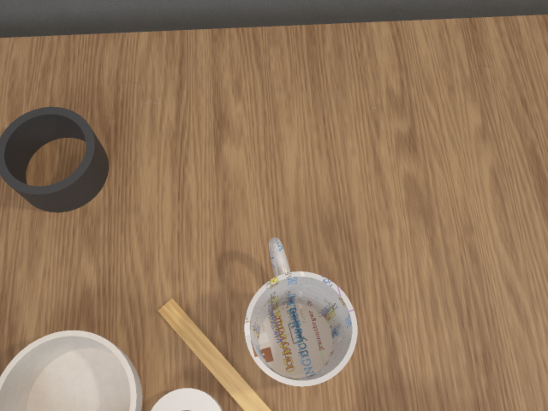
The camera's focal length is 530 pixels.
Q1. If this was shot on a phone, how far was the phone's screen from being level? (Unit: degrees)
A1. 21°.

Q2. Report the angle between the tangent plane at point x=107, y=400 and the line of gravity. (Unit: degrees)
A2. 90°.

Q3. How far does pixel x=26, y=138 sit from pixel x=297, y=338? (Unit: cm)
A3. 33 cm.

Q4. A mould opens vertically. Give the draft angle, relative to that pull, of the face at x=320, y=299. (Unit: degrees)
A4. 5°.

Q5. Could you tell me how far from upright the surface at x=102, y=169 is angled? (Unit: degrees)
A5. 0°.

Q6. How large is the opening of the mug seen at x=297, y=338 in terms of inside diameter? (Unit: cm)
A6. 8 cm.

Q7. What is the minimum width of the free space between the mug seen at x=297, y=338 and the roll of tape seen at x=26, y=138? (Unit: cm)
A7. 18 cm.

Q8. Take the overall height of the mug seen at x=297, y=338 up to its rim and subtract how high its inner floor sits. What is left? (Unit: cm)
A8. 8 cm.

